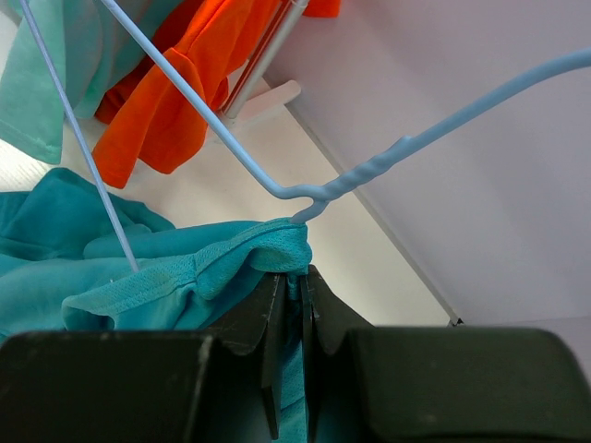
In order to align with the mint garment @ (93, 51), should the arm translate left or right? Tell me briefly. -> Left, judging by the image.
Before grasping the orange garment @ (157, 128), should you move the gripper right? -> nope
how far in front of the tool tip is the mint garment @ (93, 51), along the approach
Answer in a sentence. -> It's 206mm.
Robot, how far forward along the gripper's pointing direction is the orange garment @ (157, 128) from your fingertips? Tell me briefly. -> 191mm ahead.
